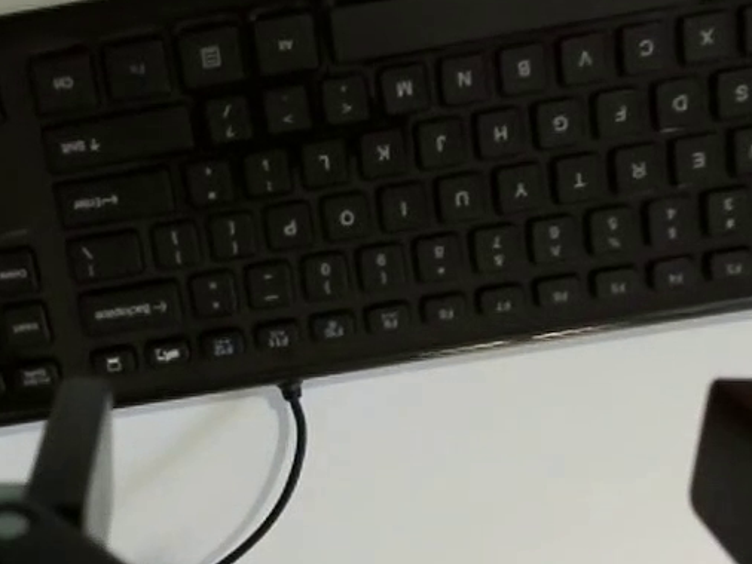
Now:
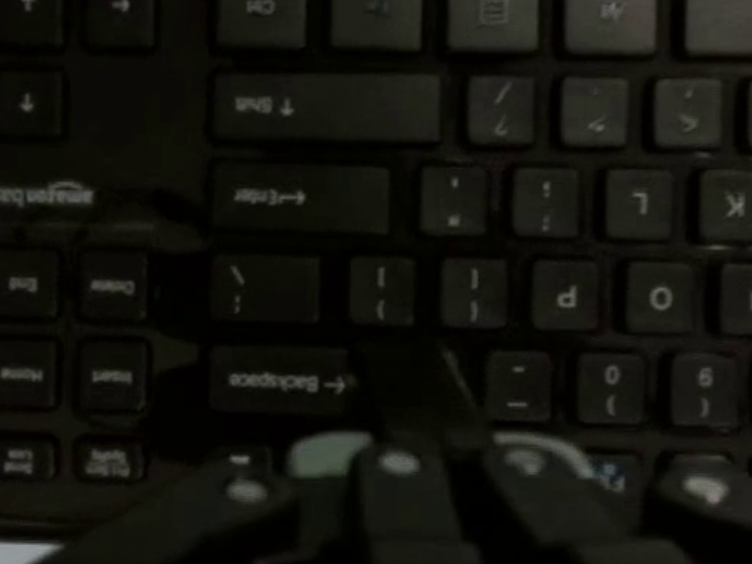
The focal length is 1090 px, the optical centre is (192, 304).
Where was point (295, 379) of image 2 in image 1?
[135, 308]
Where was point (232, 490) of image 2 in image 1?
on the gripper
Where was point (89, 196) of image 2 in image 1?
out of view
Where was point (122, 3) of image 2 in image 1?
out of view
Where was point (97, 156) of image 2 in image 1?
out of view
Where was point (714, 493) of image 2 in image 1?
on the gripper
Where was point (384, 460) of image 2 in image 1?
on the gripper
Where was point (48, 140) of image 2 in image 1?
out of view
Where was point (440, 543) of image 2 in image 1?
on the gripper
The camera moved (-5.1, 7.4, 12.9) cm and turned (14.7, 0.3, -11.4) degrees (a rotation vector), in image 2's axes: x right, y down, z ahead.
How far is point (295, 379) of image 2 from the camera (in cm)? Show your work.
In image 1: (135, 308)
Lens distortion: small
Corrected for the turn = (135, 308) rotated by (-14.7, -0.3, 11.4) degrees = (99, 580)
Disparity in y = 580 - 379 = 201 px
Pixels from centre = 580 - 304 = 276 px
Depth = (focal length · move down - pixels from centre · move ahead) / disparity = (1090 · 7.4 - 276 · 12.9) / 201 = (8066 - 3560.4) / 201 = 4505.6 / 201 = 22.4 cm
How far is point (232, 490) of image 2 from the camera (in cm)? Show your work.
In image 1: it moves with the camera, so can't triangulate
Estimated depth ≈ 12.0 cm
